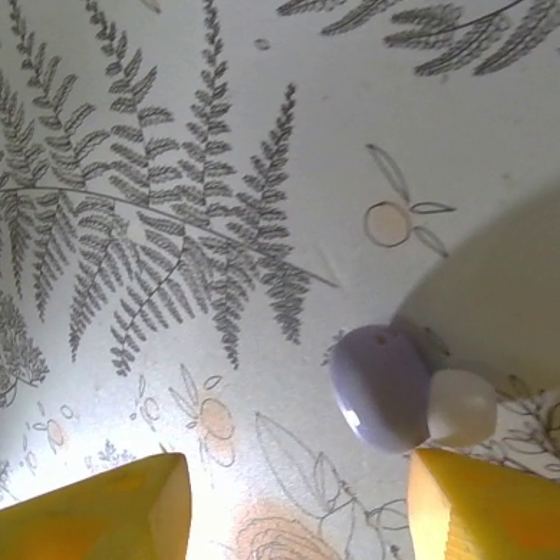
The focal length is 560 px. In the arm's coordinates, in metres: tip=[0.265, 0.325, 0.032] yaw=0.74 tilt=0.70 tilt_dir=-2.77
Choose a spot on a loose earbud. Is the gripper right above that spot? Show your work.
Loose earbud: at (382, 384)
Going straight down, the gripper lands at: (361, 431)
Offset right in the picture ≈ 0.009 m
Offset up in the picture ≈ 0.015 m
Picture right, in the arm's axes = (cos(yaw), sin(yaw)) = (cos(0.74), sin(0.74)) = (0.738, 0.674)
Picture up, in the arm's axes = (-sin(yaw), cos(yaw)) = (-0.674, 0.738)
Move = offset right × picture right + offset up × picture up = 0.009 × (0.738, 0.674) + 0.015 × (-0.674, 0.738) = (-0.003, 0.017) m
New position = tip + move = (0.265, 0.325) + (-0.003, 0.017) = (0.262, 0.342) m
Length of the move = √((-0.003)² + 0.017²) = 0.017 m
Lined up (within 0.02 m)? 0.017 < 0.02, so yes
